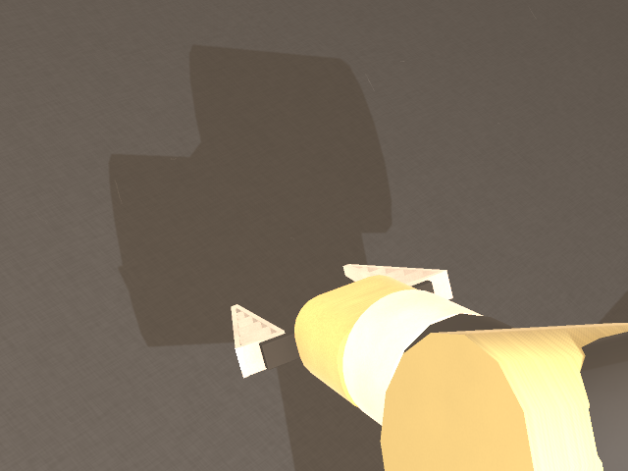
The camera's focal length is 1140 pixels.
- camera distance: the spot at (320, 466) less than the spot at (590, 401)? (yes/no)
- no
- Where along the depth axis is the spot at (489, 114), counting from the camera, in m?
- 1.152 meters
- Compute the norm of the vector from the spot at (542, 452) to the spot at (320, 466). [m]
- 0.414 meters
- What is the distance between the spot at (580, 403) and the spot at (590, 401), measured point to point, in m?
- 0.004 meters
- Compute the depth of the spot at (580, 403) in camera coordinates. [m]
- 0.378 meters
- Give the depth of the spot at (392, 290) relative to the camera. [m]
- 0.560 meters
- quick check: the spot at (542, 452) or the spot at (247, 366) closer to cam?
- the spot at (542, 452)
